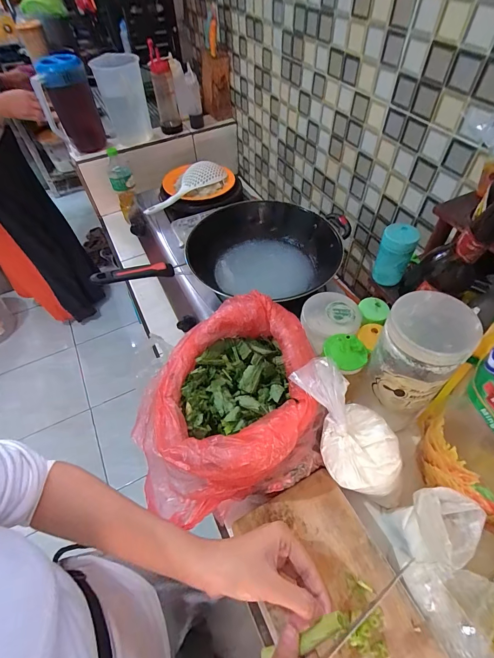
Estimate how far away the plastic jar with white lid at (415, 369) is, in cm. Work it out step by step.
Opposite edges: (455, 298), (375, 411)
True size ≈ 17.2 cm
Size in pixels = √((455 - 375)² + (411 - 298)²) = 138 px
Focal length ≈ 320 px
Distance from the camera = focal length × true size / size in pixels = 320 × 17.2 / 138 = 39.9 cm
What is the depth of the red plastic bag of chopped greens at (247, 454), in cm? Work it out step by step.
Opposite edges: (222, 303), (222, 515)
True size ≈ 28.2 cm
Size in pixels = 515 - 303 = 212 px
Distance from the camera = focal length × true size / size in pixels = 320 × 28.2 / 212 = 42.6 cm
